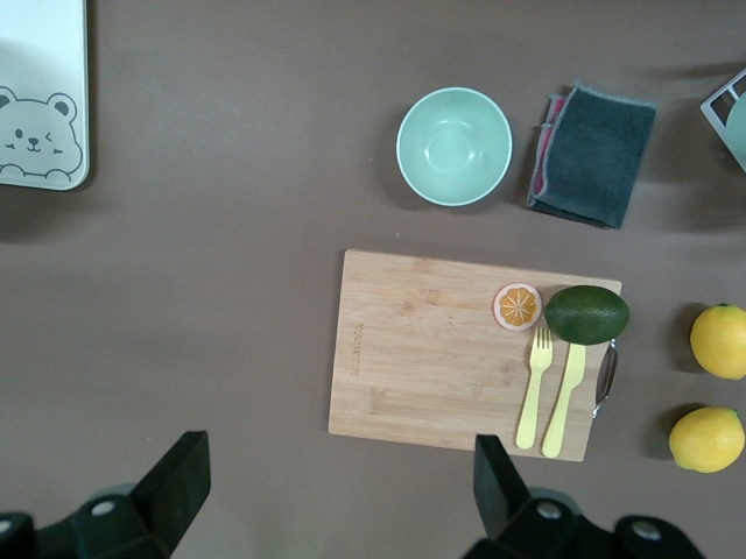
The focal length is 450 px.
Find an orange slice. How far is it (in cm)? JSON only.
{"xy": [516, 305], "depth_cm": 53.2}
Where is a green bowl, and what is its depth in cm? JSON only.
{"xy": [455, 144], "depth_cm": 50.6}
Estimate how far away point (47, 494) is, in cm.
62.3
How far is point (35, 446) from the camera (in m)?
0.611
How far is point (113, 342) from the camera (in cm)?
58.0
